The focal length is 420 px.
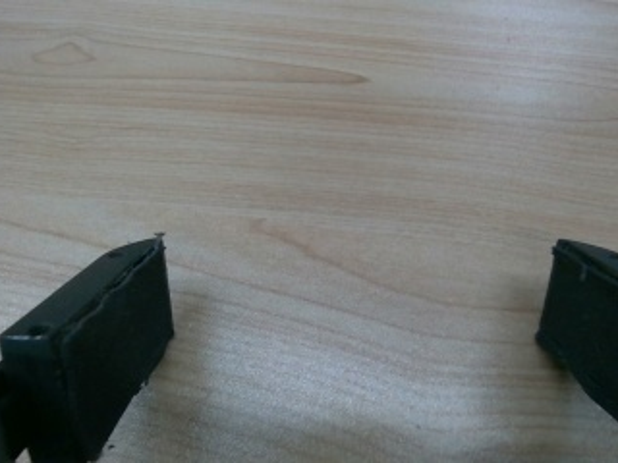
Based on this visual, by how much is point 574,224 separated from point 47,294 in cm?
13.6

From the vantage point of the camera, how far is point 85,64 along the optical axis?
0.142m

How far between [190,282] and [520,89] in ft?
0.383

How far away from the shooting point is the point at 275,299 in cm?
10.2

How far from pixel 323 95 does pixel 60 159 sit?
8.1cm

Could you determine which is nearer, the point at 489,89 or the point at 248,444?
the point at 248,444

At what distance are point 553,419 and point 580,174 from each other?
0.224 ft

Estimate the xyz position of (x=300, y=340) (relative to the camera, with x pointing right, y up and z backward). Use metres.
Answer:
(-0.002, -0.025, -0.098)

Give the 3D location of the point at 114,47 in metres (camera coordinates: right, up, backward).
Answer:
(-0.067, 0.064, -0.146)

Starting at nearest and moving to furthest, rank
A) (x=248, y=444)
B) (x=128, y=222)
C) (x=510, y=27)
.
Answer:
(x=248, y=444)
(x=128, y=222)
(x=510, y=27)

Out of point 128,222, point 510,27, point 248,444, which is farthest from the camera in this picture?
point 510,27

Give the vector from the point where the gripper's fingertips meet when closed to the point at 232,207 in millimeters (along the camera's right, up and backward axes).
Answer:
(-32, 13, -3)

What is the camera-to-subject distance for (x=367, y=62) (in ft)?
0.457

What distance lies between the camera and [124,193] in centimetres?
11.8

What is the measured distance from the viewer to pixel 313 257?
0.351 ft

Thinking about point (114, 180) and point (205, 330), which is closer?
point (205, 330)

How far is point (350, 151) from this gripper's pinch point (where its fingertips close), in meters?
0.032

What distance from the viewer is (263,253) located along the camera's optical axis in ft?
0.355

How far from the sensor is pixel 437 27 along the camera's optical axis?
0.482ft

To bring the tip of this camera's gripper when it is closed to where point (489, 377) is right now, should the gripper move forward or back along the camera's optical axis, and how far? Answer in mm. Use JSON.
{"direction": "back", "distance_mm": 20}

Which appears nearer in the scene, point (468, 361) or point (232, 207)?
point (468, 361)

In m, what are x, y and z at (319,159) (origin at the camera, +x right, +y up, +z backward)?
(0.003, 0.021, -0.121)

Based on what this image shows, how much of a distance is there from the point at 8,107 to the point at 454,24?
152mm

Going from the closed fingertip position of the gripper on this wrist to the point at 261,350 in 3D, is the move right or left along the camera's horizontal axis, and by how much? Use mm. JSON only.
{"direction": "left", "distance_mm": 23}

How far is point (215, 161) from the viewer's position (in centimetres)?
12.2

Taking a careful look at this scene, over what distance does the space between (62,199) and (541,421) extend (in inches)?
5.17

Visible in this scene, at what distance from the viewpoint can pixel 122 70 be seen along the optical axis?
0.141 m
